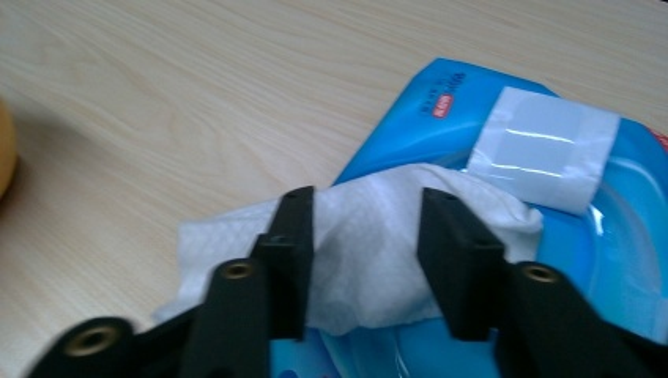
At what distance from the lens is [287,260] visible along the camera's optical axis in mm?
71

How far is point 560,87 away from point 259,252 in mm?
266

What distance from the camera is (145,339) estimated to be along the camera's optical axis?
5.8cm

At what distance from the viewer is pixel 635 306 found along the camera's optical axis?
3.98 inches

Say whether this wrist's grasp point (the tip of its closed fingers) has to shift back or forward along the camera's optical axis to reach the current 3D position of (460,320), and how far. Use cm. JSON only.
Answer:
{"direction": "back", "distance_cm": 4.1}

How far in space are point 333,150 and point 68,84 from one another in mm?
201

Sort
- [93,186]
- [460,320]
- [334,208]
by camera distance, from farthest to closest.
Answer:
1. [93,186]
2. [334,208]
3. [460,320]

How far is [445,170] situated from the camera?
0.106 metres

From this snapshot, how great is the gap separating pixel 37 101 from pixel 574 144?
0.313 meters

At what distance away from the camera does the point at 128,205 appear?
19.0 centimetres

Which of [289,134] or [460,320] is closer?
[460,320]

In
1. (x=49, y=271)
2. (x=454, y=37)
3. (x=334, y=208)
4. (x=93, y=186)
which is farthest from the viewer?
(x=454, y=37)

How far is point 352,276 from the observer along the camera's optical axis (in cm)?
9.6

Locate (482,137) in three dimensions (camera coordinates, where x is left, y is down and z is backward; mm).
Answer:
(-55, -19, -125)

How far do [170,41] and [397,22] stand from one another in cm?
18.7

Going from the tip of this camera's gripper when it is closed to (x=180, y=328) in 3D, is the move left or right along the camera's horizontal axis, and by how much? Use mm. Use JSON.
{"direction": "left", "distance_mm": 36}

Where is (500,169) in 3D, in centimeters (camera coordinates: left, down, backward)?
(-5.5, -0.6, -11.2)

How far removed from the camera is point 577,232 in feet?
0.369

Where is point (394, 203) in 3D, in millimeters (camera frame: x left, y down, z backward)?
(-18, 5, -103)

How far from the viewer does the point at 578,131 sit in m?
0.113

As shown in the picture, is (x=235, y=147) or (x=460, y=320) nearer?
(x=460, y=320)

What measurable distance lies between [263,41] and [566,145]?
233 mm

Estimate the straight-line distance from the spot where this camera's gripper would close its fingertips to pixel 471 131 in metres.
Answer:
0.054

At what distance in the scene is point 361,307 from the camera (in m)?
0.094

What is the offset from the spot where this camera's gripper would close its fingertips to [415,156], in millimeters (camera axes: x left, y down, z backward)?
(-23, -19, -19)

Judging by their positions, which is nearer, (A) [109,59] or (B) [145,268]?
(B) [145,268]
